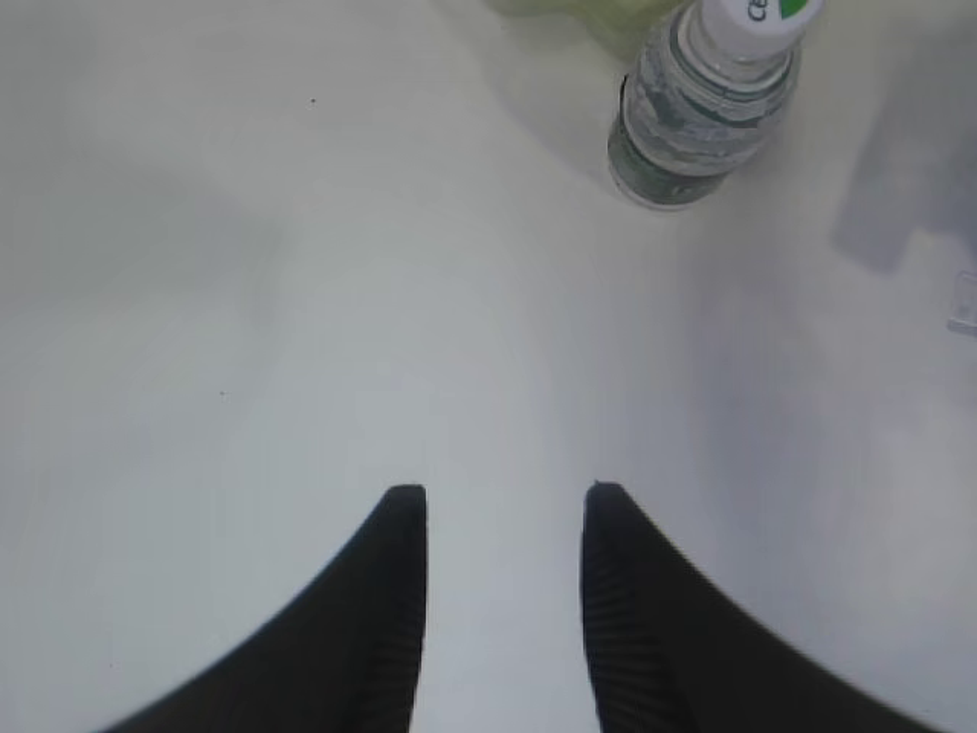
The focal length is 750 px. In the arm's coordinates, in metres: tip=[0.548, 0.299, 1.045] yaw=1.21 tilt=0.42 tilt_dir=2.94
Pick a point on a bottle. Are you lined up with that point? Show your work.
Bottle: pixel (710, 84)
Where the gripper would land: (532, 434)
Error right in the picture ≈ 0.059 m
Error up in the picture ≈ 0.126 m
Picture right, in the arm's axes = (cos(yaw), sin(yaw)) = (cos(1.21), sin(1.21)) = (0.353, 0.936)
Picture up, in the arm's axes = (-sin(yaw), cos(yaw)) = (-0.936, 0.353)
Move = error right × picture right + error up × picture up = 0.059 × (0.353, 0.936) + 0.126 × (-0.936, 0.353) = (-0.097, 0.100) m
Target = tip + move = (0.548, 0.299) + (-0.097, 0.100) = (0.451, 0.399) m
Distance to move = √((-0.097)² + 0.100²) = 0.139 m
Lined up (within 0.02 m)? 0.139 ≥ 0.02, so no
